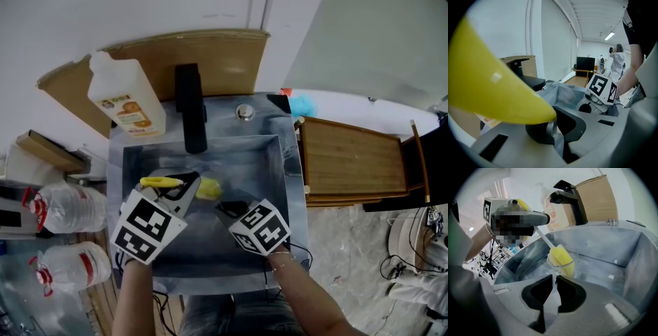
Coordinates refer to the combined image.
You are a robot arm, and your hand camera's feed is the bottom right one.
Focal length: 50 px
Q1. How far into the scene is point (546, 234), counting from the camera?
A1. 0.325 m.

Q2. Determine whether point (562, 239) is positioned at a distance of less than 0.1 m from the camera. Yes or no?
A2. No.

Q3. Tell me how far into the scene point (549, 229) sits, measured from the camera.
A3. 0.582 m.

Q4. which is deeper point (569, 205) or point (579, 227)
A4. Point (569, 205).

